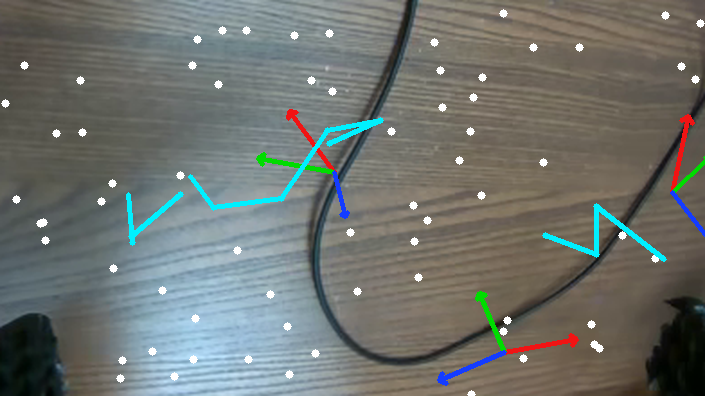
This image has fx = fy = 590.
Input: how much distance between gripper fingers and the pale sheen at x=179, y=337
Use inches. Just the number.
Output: 13
